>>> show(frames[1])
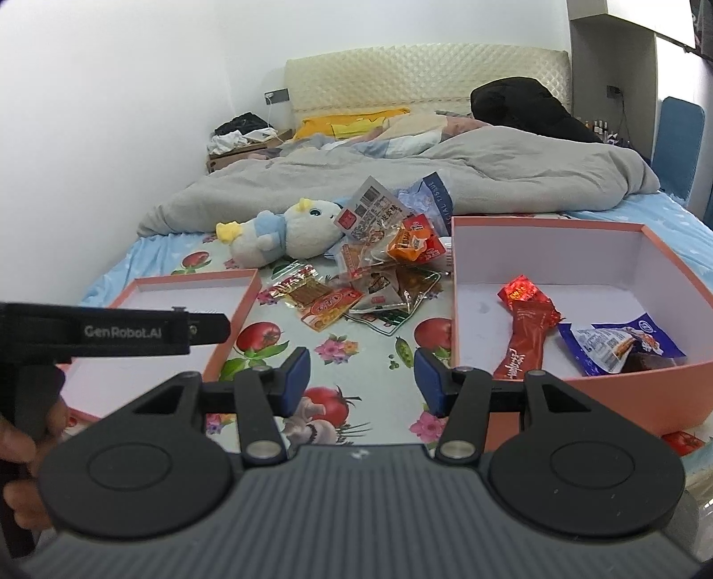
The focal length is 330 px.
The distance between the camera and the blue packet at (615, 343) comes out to 30.0 cm.
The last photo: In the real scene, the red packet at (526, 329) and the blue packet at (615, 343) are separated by 11.9 cm, point to point.
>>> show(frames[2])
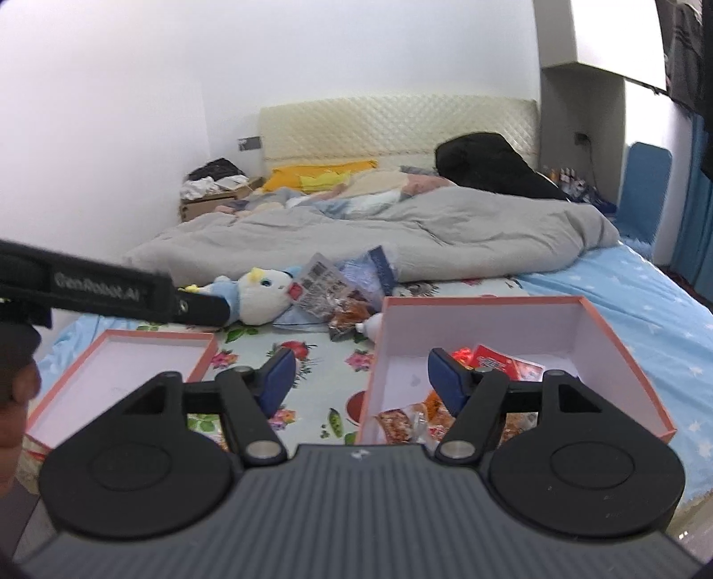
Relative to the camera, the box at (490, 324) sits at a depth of 50.1 cm.
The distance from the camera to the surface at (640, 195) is 130.2 cm.
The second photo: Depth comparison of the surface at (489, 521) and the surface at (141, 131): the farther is the surface at (141, 131).
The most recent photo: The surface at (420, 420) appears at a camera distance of 36.4 cm.
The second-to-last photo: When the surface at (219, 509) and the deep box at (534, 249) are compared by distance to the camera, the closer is the surface at (219, 509).
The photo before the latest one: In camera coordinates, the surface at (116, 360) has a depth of 42.9 cm.
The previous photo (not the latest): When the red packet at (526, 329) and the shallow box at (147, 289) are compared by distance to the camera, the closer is the red packet.
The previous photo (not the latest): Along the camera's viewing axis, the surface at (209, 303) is 54.4 cm out.
